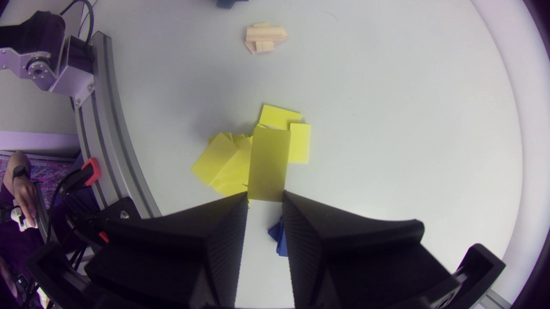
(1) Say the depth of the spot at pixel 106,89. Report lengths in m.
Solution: Roughly 0.194 metres.
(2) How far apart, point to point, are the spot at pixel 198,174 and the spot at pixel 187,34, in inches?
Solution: Roughly 7.4 inches.
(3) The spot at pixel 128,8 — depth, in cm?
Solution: Roughly 22.4 centimetres.
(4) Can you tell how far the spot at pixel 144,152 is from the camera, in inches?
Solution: Roughly 8.6 inches.
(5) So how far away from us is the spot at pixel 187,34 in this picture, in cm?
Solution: Roughly 21.7 centimetres.
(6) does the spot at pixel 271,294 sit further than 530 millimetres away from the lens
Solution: Nope.
